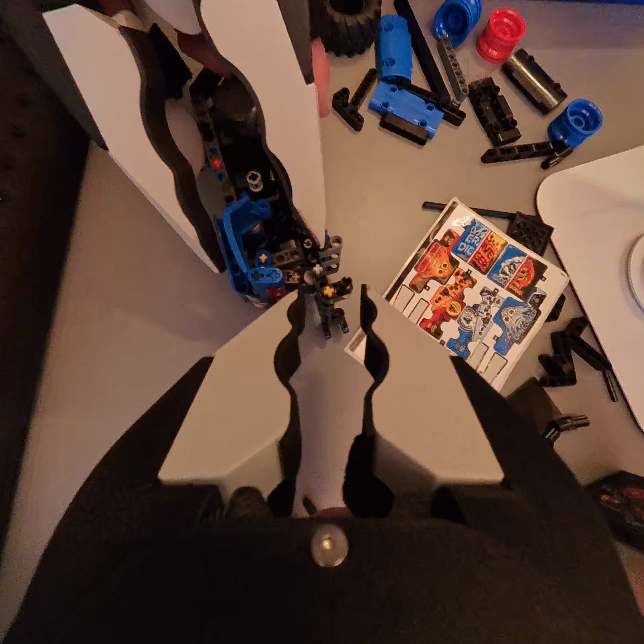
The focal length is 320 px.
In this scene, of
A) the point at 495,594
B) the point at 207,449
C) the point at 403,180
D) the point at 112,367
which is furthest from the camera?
the point at 403,180

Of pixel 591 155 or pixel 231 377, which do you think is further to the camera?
pixel 591 155

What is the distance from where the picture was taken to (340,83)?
0.255 meters

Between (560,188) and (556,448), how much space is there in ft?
0.663

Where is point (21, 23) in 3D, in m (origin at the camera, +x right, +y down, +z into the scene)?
(-0.098, -0.098, 0.110)

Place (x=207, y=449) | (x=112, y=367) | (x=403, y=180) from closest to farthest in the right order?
(x=207, y=449) → (x=112, y=367) → (x=403, y=180)

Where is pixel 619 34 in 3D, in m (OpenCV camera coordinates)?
(0.276, -0.267, 0.288)

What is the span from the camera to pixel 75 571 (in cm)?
5.1

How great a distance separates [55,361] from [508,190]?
34.2 cm

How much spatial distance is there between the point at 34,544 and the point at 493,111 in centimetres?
42.8

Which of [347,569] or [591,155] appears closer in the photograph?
[347,569]

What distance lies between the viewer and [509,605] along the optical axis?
43 millimetres

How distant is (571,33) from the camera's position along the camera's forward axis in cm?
28.4

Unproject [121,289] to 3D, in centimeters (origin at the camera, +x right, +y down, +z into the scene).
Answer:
(-12.9, -2.1, 21.4)

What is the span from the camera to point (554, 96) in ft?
0.845

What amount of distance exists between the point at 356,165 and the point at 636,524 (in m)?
0.282

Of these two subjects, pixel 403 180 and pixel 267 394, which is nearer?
pixel 267 394

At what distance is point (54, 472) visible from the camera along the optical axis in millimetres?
193

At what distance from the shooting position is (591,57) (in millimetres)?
282

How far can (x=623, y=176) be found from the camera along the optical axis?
25.9cm

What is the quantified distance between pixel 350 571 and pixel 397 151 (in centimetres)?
26.9

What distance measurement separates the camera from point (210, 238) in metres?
0.155

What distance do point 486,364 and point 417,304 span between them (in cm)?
6.5
